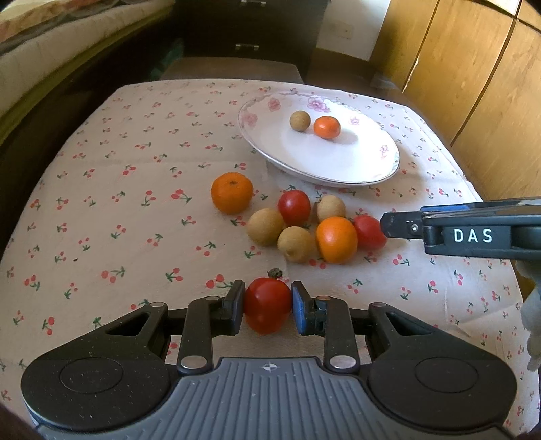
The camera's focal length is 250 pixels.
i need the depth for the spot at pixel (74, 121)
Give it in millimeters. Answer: 262 mm.
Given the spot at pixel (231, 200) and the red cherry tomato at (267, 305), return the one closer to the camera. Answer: Going with the red cherry tomato at (267, 305).
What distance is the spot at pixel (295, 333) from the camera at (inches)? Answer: 6.3 in from the camera.
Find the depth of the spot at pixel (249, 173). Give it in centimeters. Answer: Roughly 24.2 cm from the viewpoint.
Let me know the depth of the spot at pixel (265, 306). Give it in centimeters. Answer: It's 13.4 cm away.
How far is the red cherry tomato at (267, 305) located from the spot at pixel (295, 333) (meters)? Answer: roughly 0.042 m
